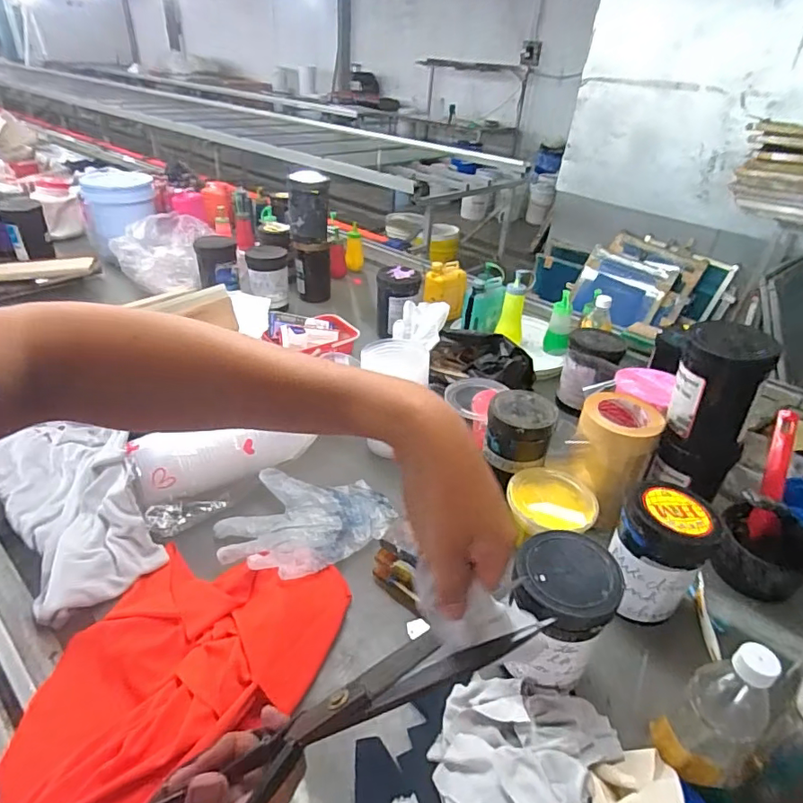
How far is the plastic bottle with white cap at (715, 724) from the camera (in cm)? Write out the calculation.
Opposite edges: (776, 655), (675, 772)
Real size ≈ 14.1 cm
Size in the image = sqrt((776 - 675)^2 + (772 - 655)^2) = 155 px
Focal length ≈ 510 px
Depth = focal length * real size / size in the image = 510 * 14.1 / 155 = 46.4 cm
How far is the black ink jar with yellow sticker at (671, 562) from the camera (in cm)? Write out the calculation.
Opposite edges: (690, 493), (622, 618)
Real size ≈ 18.8 cm
Size in the image = sqrt((690 - 622)^2 + (618 - 493)^2) = 142 px
Depth = focal length * real size / size in the image = 510 * 18.8 / 142 = 67.5 cm
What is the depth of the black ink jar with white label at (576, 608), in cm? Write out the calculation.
Opposite edges: (563, 531), (563, 690)
Real size ≈ 17.9 cm
Size in the image = 690 - 531 = 159 px
Depth = focal length * real size / size in the image = 510 * 17.9 / 159 = 57.4 cm
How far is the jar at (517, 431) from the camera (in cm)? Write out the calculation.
Opposite edges: (521, 390), (521, 463)
Real size ≈ 11.9 cm
Size in the image = 463 - 390 = 73 px
Depth = focal length * real size / size in the image = 510 * 11.9 / 73 = 83.1 cm
